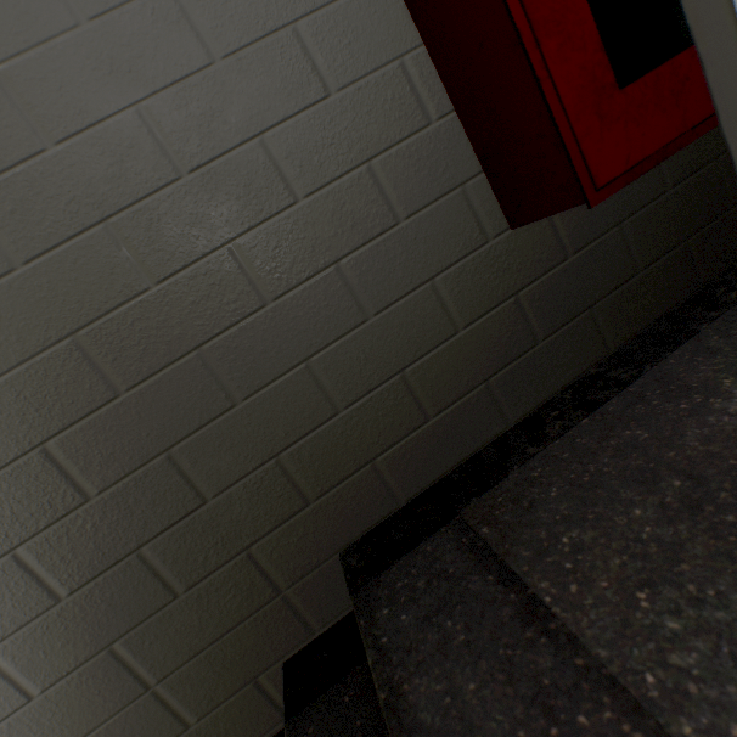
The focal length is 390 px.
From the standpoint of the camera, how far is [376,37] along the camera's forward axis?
94cm

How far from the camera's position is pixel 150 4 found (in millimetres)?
823

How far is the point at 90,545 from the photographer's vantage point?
928mm

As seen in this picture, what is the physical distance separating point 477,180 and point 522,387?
60cm

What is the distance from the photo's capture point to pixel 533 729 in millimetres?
527

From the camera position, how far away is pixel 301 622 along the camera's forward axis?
1086mm

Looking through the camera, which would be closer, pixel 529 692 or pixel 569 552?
pixel 529 692

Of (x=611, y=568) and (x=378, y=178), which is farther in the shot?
(x=378, y=178)

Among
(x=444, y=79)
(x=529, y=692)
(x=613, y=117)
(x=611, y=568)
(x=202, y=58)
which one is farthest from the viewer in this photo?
(x=444, y=79)

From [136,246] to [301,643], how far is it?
3.69ft

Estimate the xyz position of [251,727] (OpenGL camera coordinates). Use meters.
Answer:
(-0.33, -1.01, -1.09)

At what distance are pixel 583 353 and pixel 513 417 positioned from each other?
297 mm

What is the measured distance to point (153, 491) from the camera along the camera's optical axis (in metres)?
0.95

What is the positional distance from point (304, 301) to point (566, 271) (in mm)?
768

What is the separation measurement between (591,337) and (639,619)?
830 millimetres

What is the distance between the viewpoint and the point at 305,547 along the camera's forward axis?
3.48 feet

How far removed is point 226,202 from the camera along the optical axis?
2.97 ft

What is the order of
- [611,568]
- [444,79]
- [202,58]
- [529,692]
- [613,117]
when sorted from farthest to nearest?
[444,79] → [202,58] → [613,117] → [611,568] → [529,692]

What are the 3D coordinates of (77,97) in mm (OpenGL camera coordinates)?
(-611, 568, -812)

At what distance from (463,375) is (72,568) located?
1.10 m

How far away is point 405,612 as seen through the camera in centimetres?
80

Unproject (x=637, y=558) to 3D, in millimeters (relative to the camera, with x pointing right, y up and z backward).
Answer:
(446, -316, -648)

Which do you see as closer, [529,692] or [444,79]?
[529,692]
